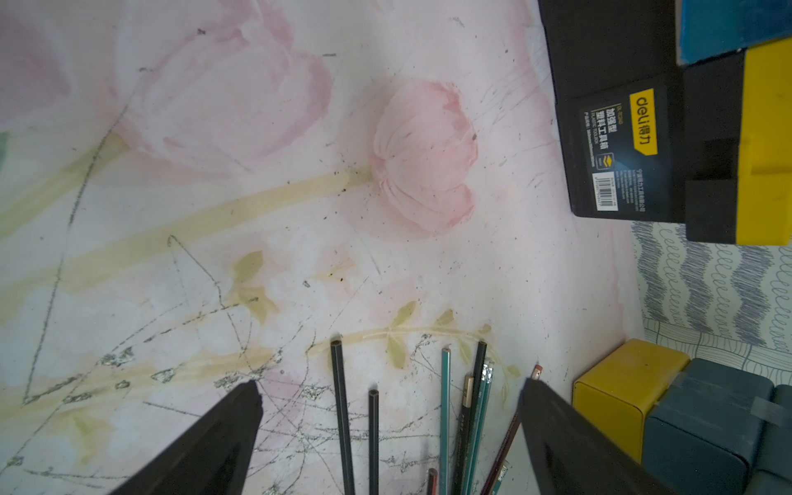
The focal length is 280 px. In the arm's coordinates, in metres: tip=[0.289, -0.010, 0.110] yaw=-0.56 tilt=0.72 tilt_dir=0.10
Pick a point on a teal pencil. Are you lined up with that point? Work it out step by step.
Teal pencil: pixel (446, 353)
Going straight down, the gripper lands at: (305, 322)
Error right in the picture ≈ 0.120 m
Error up in the picture ≈ -0.046 m
Picture right, in the arm's axes = (cos(yaw), sin(yaw)) = (cos(-0.56), sin(-0.56)) = (0.847, -0.531)
Picture up, in the arm's axes = (-sin(yaw), cos(yaw)) = (0.531, 0.847)
Move = error right · picture right + error up · picture up = 0.120 · (0.847, -0.531) + (-0.046) · (0.531, 0.847) = (0.077, -0.103) m
Target = tip + move = (0.289, -0.010) + (0.077, -0.103) = (0.366, -0.113) m
Length of the move = √(0.077² + (-0.103)²) = 0.129 m
Lined up (within 0.02 m)? 0.129 ≥ 0.02, so no
